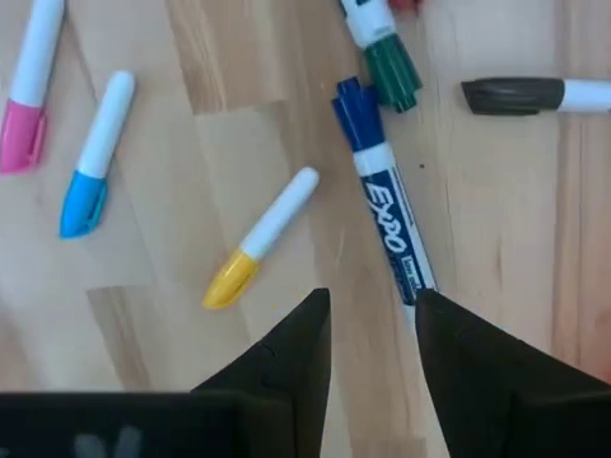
Query: If a vertical line swept across the image from left to right, which would it hit last: the light-blue-capped marker at (96, 160) or the black-capped marker at (574, 94)?
(A) the black-capped marker (B) the light-blue-capped marker
Result: A
Query: If the image were flipped so that left becomes right, which side of the blue-capped marker at (379, 209) would the yellow-capped marker at (259, 242) be on, right or left?
(A) left (B) right
Result: B
Query: If the black-capped marker at (574, 94) got shoved toward the light-blue-capped marker at (96, 160), would it move to the right from the camera's view?
(A) yes (B) no
Result: B
Query: Reading the picture upward from its lower edge, which comes last, the light-blue-capped marker at (96, 160) or the pink-capped marker at (28, 88)?
(A) the pink-capped marker (B) the light-blue-capped marker
Result: A
